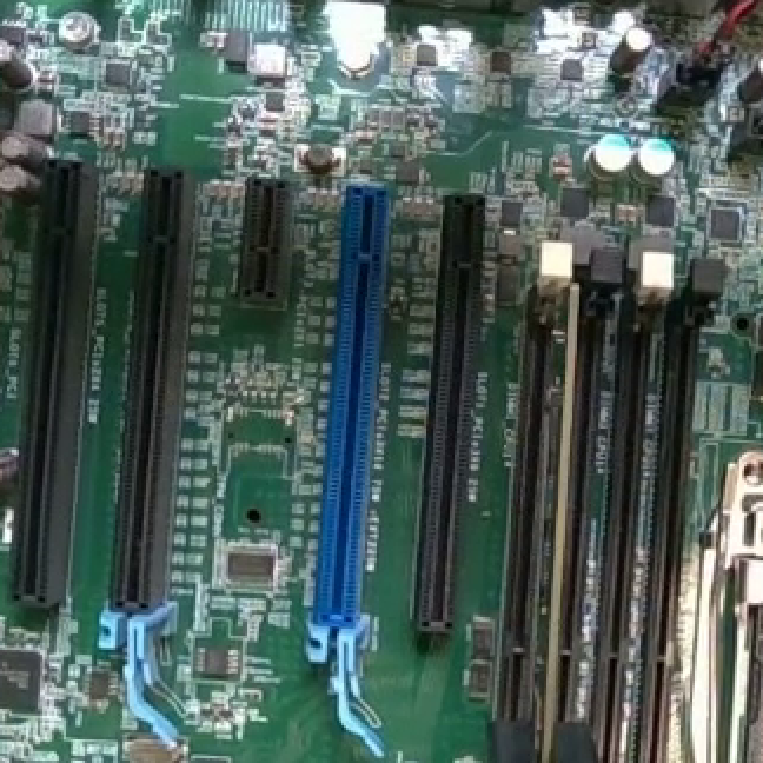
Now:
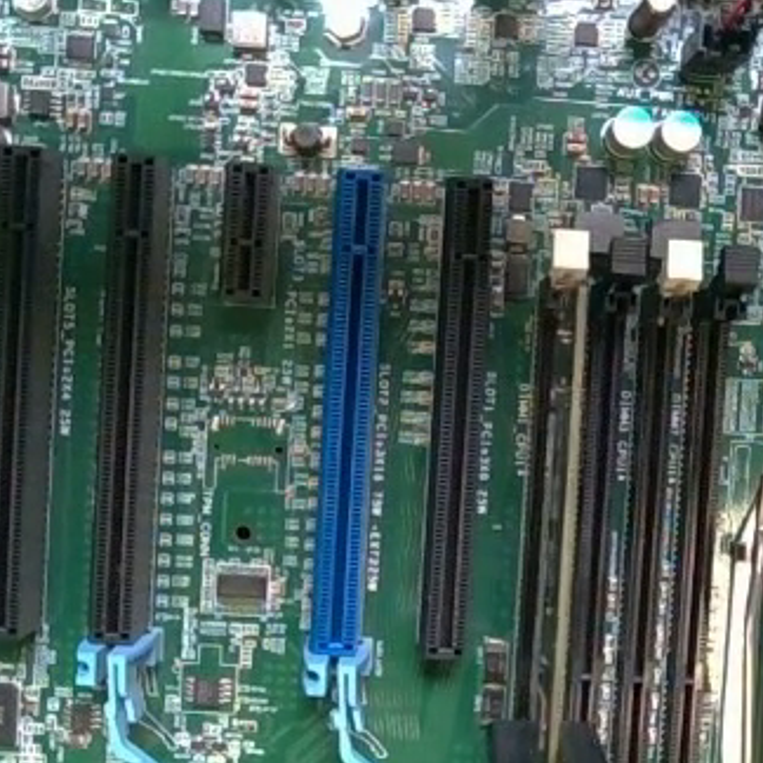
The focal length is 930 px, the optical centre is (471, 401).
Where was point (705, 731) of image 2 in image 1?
[675, 706]
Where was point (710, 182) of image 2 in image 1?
[682, 203]
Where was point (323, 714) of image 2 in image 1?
[324, 682]
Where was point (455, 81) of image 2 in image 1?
[454, 109]
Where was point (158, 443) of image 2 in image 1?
[178, 431]
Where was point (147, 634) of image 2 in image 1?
[162, 606]
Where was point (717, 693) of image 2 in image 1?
[686, 671]
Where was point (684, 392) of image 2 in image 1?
[657, 392]
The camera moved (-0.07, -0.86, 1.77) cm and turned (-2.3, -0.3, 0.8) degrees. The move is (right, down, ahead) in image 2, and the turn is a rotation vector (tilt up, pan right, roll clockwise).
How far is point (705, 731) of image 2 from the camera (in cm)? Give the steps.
In image 1: (675, 706)
Lens distortion: small
Corrected for the turn = (675, 706) rotated by (2.3, 0.3, -0.8) degrees = (682, 663)
Parallax in y = 663 - 731 = -68 px
Pixels from centre = 663 - 401 = 262 px
Depth = (focal length · move down - pixels from centre · move ahead) / parallax = (930 · (-0.86) - 262 · 1.77) / (-68) = (-799.8 - 463.74) / (-68) = -1263.54 / (-68) = 18.6 cm
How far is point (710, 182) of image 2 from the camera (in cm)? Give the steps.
In image 1: (682, 203)
Lens distortion: small
Corrected for the turn = (682, 203) rotated by (2.3, 0.3, -0.8) degrees = (686, 160)
Parallax in x = 686 - 710 = -24 px
Pixels from centre = 686 - 471 = 215 px
Depth = (focal length · move right - pixels from centre · move ahead) / parallax = (930 · (-0.07) - 215 · 1.77) / (-24) = (-65.1 - 380.55) / (-24) = -445.65 / (-24) = 18.6 cm
